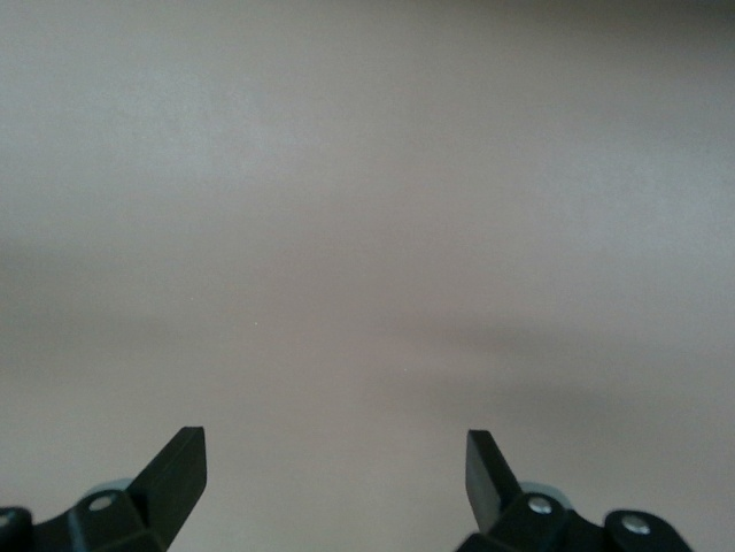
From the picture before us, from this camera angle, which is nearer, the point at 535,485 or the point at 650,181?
the point at 650,181

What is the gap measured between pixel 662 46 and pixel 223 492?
76.5cm

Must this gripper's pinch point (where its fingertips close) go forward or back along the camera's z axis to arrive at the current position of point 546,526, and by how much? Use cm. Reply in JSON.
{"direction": "back", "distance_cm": 6.7}

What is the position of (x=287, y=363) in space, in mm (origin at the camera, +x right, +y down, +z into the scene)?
(-104, 108, 559)

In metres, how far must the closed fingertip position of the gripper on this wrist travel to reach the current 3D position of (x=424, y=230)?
0.395

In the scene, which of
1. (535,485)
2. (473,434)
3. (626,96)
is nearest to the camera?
(473,434)

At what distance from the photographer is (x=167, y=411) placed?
22.41 inches

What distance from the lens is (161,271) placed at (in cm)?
54.3

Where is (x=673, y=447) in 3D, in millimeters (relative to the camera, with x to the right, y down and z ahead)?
(394, 221, 571)

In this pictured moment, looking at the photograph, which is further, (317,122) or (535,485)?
(535,485)

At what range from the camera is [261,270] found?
0.542 m

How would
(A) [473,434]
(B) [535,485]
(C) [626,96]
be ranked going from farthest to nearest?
(B) [535,485] → (C) [626,96] → (A) [473,434]

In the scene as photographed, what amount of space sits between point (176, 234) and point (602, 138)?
51.9 centimetres

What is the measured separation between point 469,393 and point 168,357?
15.09 inches

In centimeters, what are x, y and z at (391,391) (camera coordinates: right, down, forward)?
(2.6, 14.4, 56.4)

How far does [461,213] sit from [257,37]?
0.308 meters

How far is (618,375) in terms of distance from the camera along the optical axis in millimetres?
559

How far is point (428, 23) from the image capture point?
498 mm

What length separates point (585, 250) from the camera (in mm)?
537

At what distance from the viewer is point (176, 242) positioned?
537 mm

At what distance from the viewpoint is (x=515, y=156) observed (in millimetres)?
521

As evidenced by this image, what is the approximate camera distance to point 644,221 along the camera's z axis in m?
0.531

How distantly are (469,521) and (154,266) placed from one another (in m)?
0.523

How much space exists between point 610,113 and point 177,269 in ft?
1.794

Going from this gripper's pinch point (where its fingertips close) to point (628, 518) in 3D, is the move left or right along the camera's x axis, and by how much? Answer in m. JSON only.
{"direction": "right", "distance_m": 0.068}

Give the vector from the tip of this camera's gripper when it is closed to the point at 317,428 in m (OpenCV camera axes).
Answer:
(-0.057, 0.134, 0.408)

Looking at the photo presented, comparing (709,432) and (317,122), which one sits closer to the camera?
(317,122)
